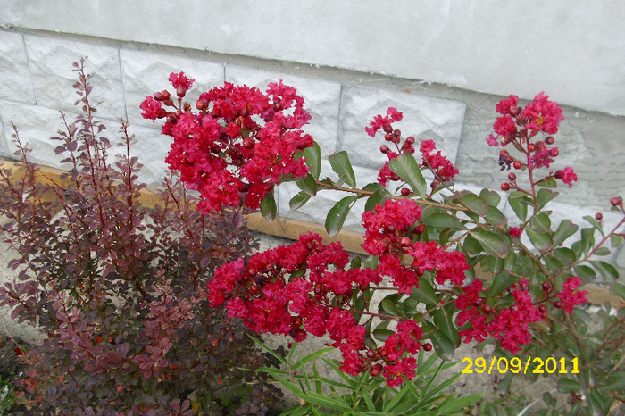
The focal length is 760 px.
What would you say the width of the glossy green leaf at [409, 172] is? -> 1.0 in
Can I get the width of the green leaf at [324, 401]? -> 0.6 in
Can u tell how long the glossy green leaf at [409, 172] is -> 2.3 in
